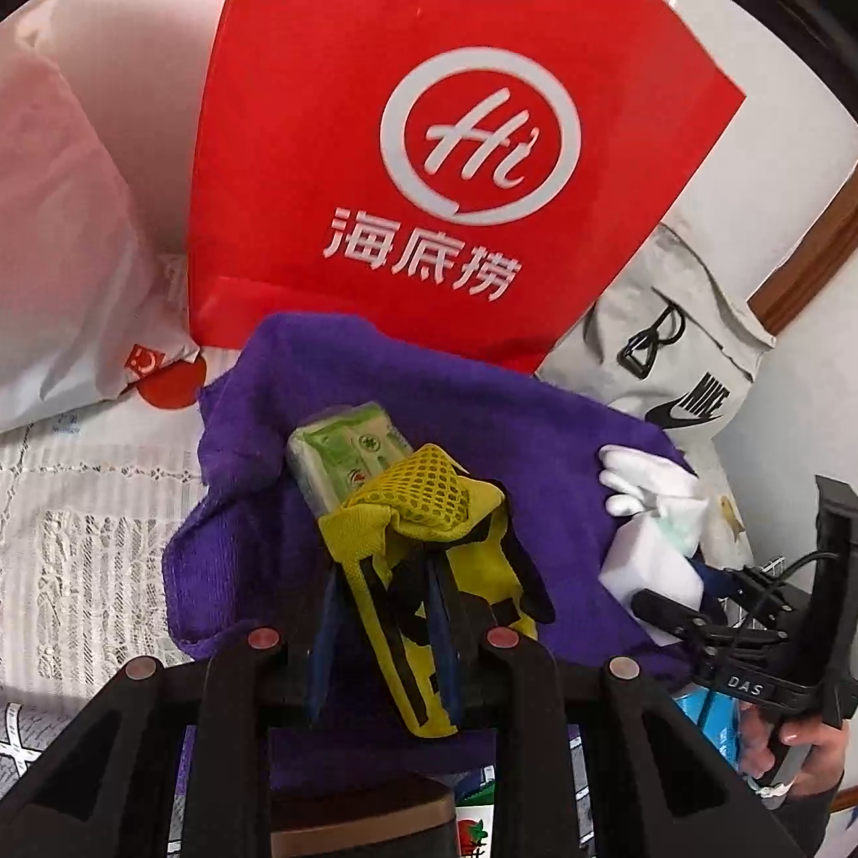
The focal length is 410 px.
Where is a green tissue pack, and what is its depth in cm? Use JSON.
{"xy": [344, 456], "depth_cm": 17.6}
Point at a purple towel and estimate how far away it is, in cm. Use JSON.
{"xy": [453, 410], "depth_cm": 24.5}
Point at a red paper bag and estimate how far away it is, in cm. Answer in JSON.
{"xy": [440, 165], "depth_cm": 13.4}
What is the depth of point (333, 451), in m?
0.176
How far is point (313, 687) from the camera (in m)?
0.068
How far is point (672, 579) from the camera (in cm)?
20.3
